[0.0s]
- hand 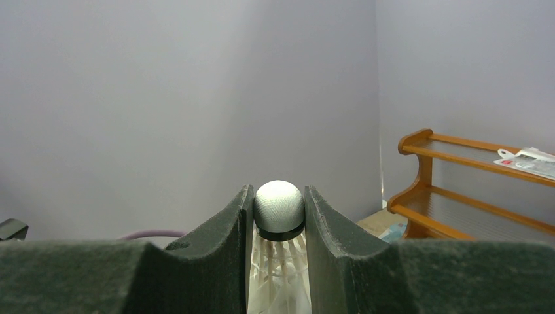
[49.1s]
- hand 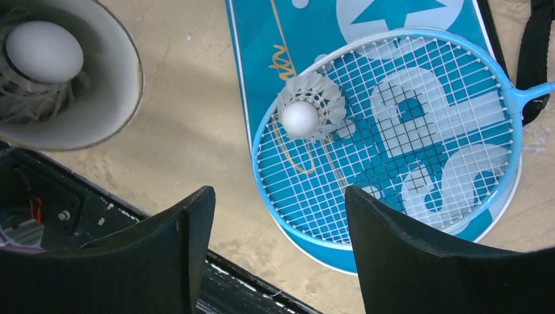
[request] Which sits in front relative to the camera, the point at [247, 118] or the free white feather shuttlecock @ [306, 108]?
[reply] free white feather shuttlecock @ [306, 108]
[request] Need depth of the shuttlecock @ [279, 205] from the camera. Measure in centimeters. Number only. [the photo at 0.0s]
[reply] 13.2
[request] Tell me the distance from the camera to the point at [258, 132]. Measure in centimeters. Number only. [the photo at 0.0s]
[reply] 70.4
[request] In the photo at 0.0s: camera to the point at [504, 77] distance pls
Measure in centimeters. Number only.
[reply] 52.3
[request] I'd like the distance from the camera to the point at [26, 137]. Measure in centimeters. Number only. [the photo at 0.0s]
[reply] 51.0
